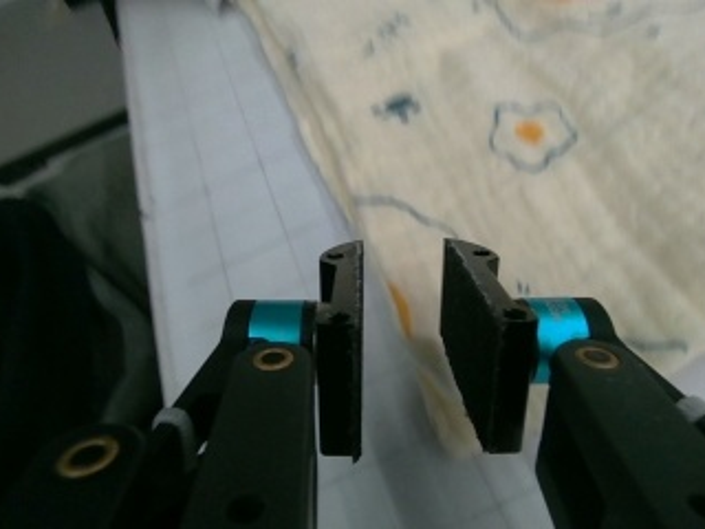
Pixel (494, 358) appears at a camera distance of 7.2 centimeters.
Comparing pixel (611, 164) with pixel (142, 148), the object at greater depth is pixel (142, 148).
The Euclidean distance from pixel (611, 164) to pixel (421, 369) measures 8.7 centimeters.
The depth at pixel (470, 113) is 17.3 centimeters.
Pixel (236, 184) sits 18.5 centimeters from the camera.
In this photo, of pixel (421, 369) and pixel (598, 65), the one closer to the camera is pixel (421, 369).
